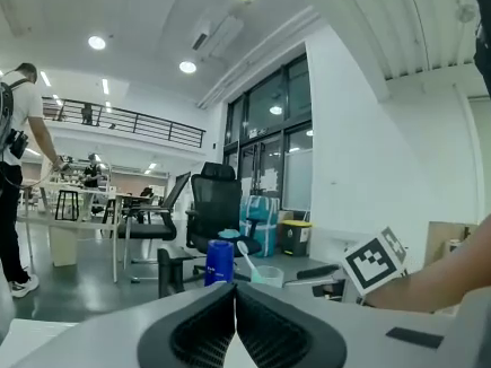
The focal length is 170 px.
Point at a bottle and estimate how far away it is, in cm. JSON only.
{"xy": [220, 261], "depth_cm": 30.5}
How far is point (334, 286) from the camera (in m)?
0.22
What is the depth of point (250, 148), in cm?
453.7
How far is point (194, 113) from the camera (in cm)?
602.6
